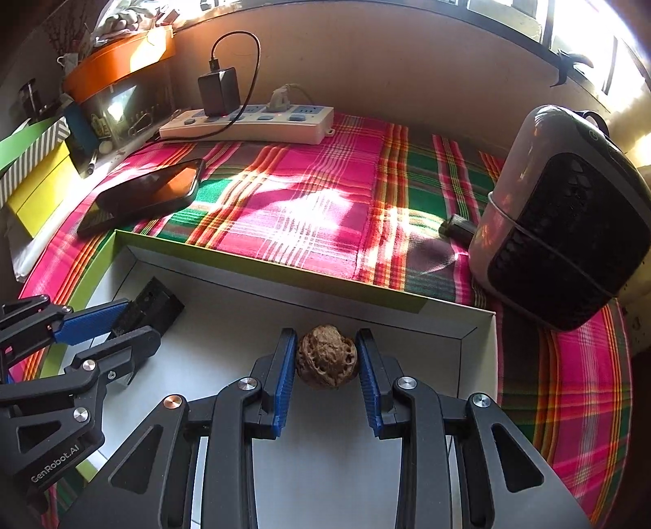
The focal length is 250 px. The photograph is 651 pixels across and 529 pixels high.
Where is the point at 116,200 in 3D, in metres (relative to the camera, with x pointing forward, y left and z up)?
(0.193, 0.223, 0.079)

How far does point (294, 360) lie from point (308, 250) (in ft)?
0.262

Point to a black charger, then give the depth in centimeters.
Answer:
[219, 92], 23.7 centimeters

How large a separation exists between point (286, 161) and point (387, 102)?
0.217 m

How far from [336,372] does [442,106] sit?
0.384 meters

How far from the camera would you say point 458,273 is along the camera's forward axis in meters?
0.158

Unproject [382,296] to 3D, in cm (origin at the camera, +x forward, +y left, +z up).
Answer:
(11.2, -2.7, -1.1)

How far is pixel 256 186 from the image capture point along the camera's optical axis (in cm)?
20.6

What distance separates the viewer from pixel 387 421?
66 millimetres

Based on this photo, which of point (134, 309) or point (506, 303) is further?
point (506, 303)

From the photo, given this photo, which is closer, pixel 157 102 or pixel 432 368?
pixel 432 368

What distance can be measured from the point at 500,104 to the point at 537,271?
0.311 m

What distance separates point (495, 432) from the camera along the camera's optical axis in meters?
0.052

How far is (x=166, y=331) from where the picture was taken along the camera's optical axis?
12.8cm

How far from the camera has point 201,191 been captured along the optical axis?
205 millimetres

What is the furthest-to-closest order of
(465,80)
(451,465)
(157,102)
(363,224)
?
(157,102)
(465,80)
(363,224)
(451,465)

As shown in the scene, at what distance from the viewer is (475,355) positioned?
0.105 meters

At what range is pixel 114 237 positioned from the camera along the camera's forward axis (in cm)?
13.0

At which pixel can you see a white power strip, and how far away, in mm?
(248, 124), 249 mm

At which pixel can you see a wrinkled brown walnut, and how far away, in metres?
(326, 357), 0.099 metres
